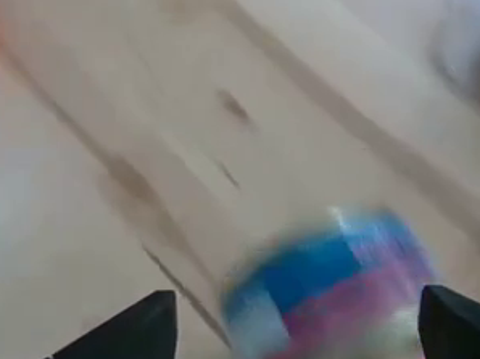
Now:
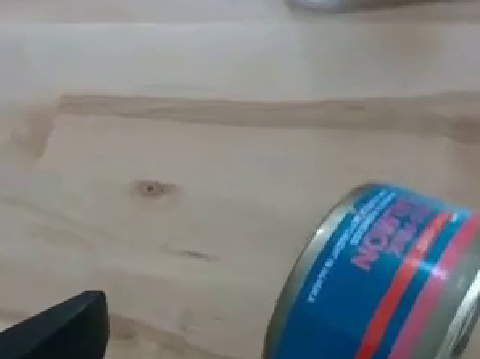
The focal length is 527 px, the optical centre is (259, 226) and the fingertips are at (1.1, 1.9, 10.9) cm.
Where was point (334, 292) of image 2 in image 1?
[324, 257]
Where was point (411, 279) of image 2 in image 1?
[376, 285]
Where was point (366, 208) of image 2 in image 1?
[383, 224]
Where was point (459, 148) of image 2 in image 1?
[469, 247]
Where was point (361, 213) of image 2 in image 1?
[380, 226]
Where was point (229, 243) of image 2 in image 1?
[260, 186]
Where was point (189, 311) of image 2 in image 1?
[193, 211]
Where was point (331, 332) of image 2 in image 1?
[300, 279]
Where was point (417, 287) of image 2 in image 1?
[376, 292]
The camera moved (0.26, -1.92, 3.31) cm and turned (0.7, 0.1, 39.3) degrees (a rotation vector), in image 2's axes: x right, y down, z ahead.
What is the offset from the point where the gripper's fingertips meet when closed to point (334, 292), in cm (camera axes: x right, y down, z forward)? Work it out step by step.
Same point in image 1: (324, 257)
Lens distortion: small
Without the rotation = (324, 257) rotated by (-0.7, -0.1, -39.3) degrees = (330, 215)
Parallax in y = 215 - 292 = -77 px
Pixels from centre = 215 - 226 = -11 px
Depth = (focal length * move down - pixels from centre * move ahead) / parallax = (527 * (-1.92) - (-11) * 3.31) / (-77) = (-1011.84 - (-36.41)) / (-77) = -975.43 / (-77) = 12.7 cm
Right of the camera = (x - centre x) * depth / focal length = (334 - 259) * 12.7 / 527 = 1.8 cm
Down from the camera = (y - centre y) * depth / focal length = (292 - 226) * 12.7 / 527 = 1.6 cm
From the fingertips = (right, down, depth) - fingertips = (1.8, 1.6, 12.7) - (1.1, 1.9, 10.9) = (0.7, -0.3, 1.8) cm
Is that point where the fingertips would close? no
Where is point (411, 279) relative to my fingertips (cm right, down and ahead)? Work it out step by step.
Same point in image 1: (376, 285)
Lens distortion: small
Without the rotation = (376, 285) rotated by (-0.7, -0.1, -39.3) degrees = (388, 204)
Parallax in y = 204 - 279 = -75 px
Pixels from centre = 204 - 226 = -22 px
Depth = (focal length * move down - pixels from centre * move ahead) / parallax = (527 * (-1.92) - (-22) * 3.31) / (-75) = (-1011.84 - (-72.82)) / (-75) = -939.02 / (-75) = 12.5 cm
Right of the camera = (x - centre x) * depth / focal length = (411 - 259) * 12.5 / 527 = 3.6 cm
Down from the camera = (y - centre y) * depth / focal length = (279 - 226) * 12.5 / 527 = 1.3 cm
From the fingertips = (right, down, depth) - fingertips = (3.6, 1.3, 12.5) - (1.1, 1.9, 10.9) = (2.5, -0.6, 1.6) cm
Is that point where the fingertips would close? no
